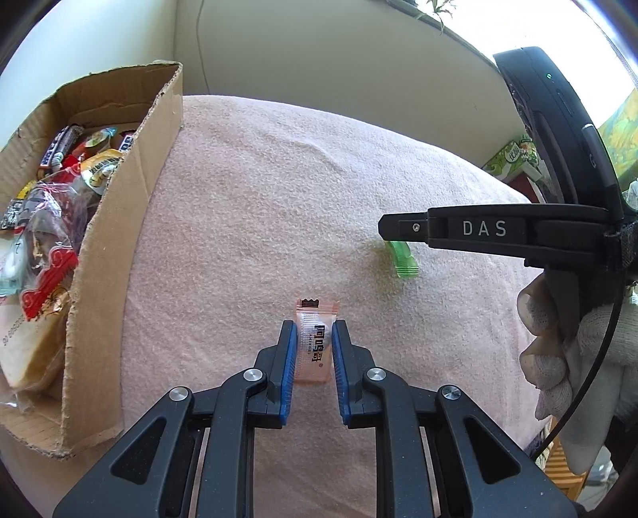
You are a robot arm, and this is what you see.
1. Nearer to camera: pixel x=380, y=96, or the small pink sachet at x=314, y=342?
small pink sachet at x=314, y=342
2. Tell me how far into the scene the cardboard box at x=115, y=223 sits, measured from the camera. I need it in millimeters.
89
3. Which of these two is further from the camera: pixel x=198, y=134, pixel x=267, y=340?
pixel x=198, y=134
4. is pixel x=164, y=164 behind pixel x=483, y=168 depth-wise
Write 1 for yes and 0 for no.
0
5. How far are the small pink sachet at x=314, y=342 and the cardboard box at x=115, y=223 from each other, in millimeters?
117
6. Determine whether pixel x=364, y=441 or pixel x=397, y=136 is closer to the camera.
pixel x=364, y=441
